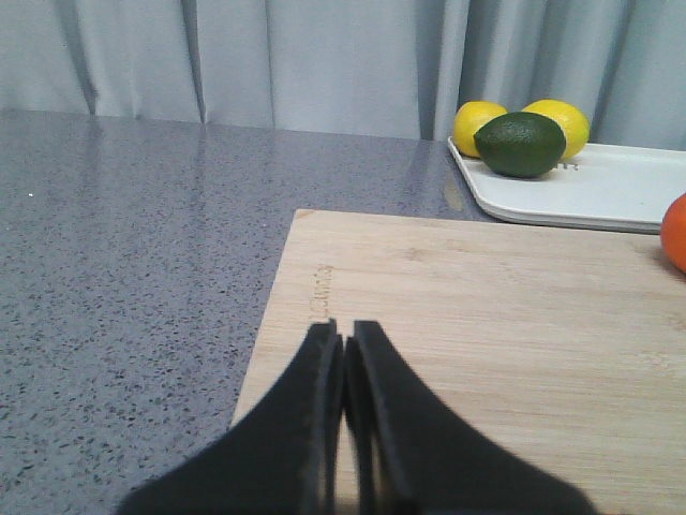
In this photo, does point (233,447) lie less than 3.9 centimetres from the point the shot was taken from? no
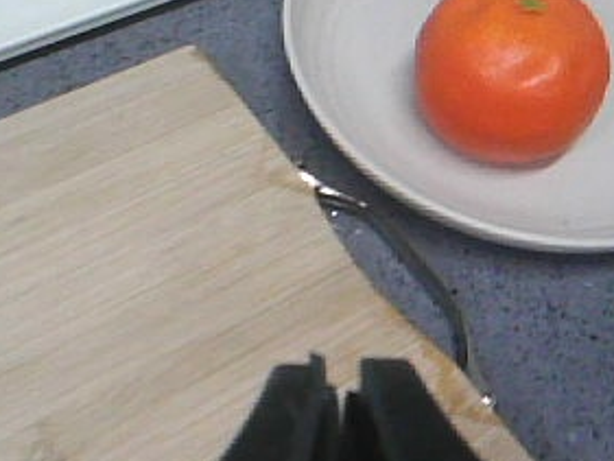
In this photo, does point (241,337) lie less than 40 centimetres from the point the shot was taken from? yes
